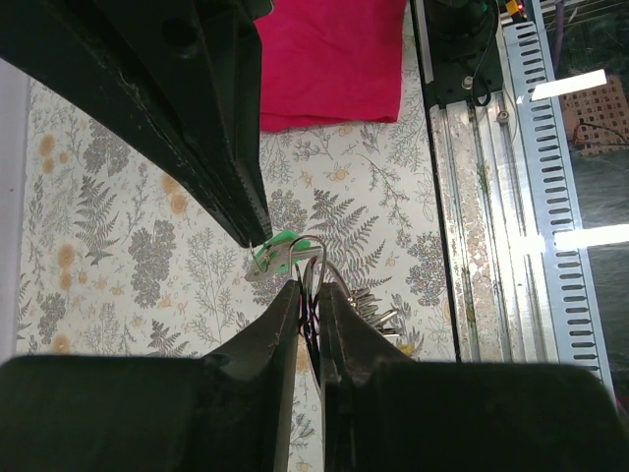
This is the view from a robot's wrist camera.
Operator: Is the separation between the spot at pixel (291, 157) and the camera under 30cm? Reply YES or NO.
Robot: NO
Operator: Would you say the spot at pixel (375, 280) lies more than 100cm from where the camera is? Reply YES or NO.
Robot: NO
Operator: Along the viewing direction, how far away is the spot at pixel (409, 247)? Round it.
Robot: Estimated at 43cm.
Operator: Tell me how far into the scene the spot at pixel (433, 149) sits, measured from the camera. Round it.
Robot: Somewhere near 44cm.
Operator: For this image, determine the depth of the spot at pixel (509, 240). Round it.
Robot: The depth is 39cm.
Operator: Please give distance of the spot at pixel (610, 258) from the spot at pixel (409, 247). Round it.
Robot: Somewhere around 19cm.
